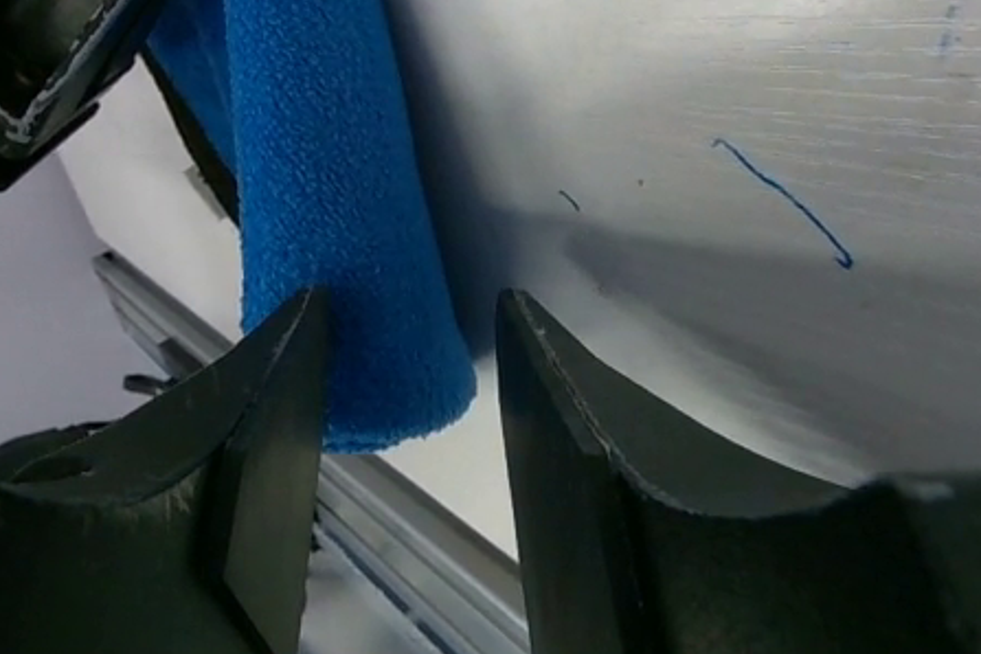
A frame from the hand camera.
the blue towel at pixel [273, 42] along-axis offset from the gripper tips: 4.5 centimeters
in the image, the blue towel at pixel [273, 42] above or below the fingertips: above
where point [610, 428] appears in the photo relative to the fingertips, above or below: below
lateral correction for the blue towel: 2.6 centimeters left
